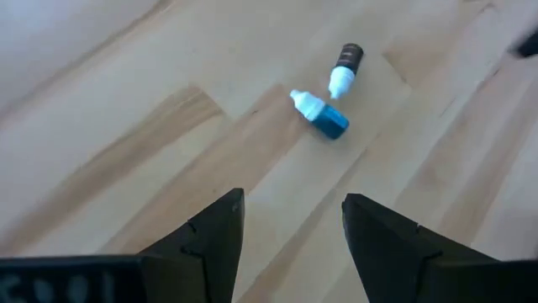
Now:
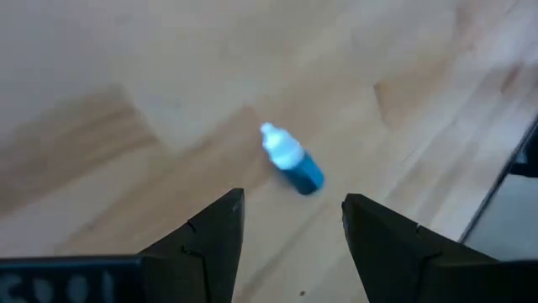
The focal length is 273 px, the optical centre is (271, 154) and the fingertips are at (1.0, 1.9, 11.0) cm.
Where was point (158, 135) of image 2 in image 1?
[219, 110]
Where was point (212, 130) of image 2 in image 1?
[258, 100]
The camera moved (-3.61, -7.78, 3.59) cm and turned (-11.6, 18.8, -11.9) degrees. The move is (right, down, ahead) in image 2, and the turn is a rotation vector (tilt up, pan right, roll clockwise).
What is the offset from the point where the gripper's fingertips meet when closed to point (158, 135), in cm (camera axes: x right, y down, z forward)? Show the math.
Match in image 1: (219, 110)
Lens distortion: small
Without the rotation = (219, 110) rotated by (11.6, -18.8, 11.9) degrees = (129, 18)
Disparity in y = 18 - 135 = -117 px
Pixels from centre = 18 - 154 = -136 px
Depth = (focal length × move down - pixels from centre × move ahead) / disparity = (273 × (-7.78) - (-136) × 3.59) / (-117) = (-2123.94 - (-488.24)) / (-117) = -1635.7 / (-117) = 14.0 cm
Right of the camera = (x - centre x) × depth / focal length = (158 - 271) × 14.0 / 273 = -5.8 cm
Down from the camera = (y - centre y) × depth / focal length = (135 - 154) × 14.0 / 273 = -1.0 cm
From the fingertips = (right, down, depth) - fingertips = (-5.8, -1.0, 14.0) - (1.0, 1.9, 11.0) = (-6.8, -2.9, 3.0) cm
Would the fingertips close on that exact spot? no
